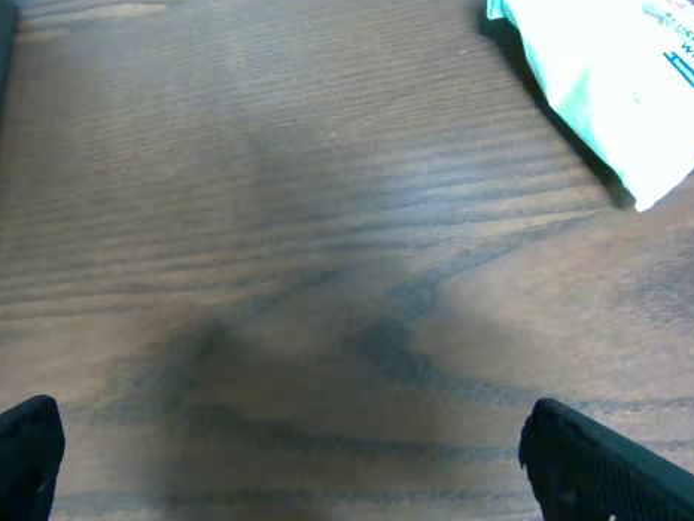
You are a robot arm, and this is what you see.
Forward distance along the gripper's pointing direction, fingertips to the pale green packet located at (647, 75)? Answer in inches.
4.9
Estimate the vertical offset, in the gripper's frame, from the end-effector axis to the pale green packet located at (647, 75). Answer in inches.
up: 2.1
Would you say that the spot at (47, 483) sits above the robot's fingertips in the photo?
No.
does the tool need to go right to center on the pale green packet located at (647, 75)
Yes.
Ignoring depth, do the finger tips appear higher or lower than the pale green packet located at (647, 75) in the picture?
Lower.
